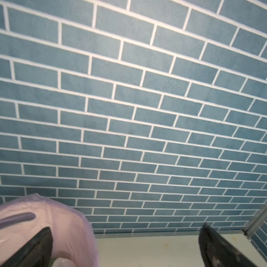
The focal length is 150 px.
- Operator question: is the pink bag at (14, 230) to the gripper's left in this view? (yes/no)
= Yes
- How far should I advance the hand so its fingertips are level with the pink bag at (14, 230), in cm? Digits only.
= 15.8
